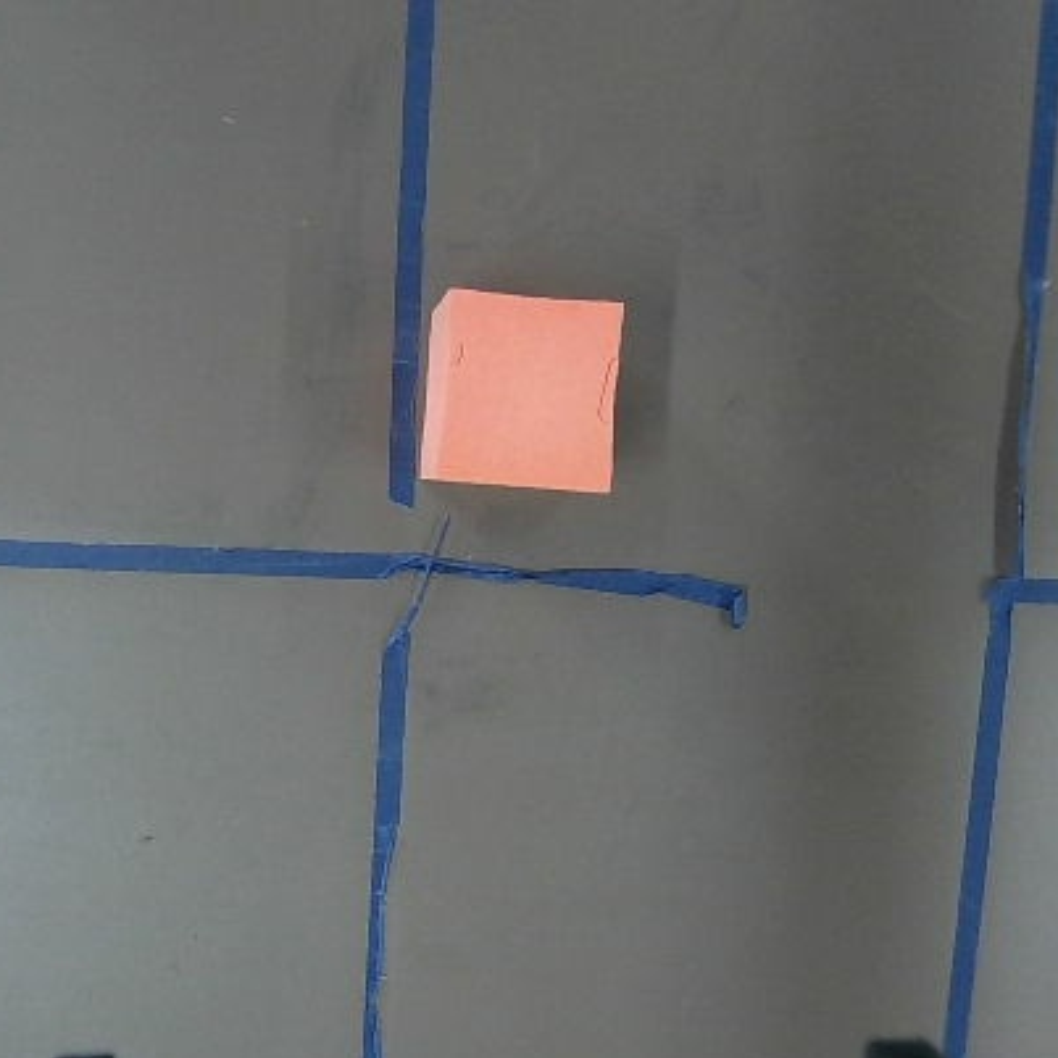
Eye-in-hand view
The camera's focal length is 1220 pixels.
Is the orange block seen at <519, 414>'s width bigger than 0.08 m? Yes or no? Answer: no
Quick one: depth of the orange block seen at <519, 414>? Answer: It's about 404 mm away.
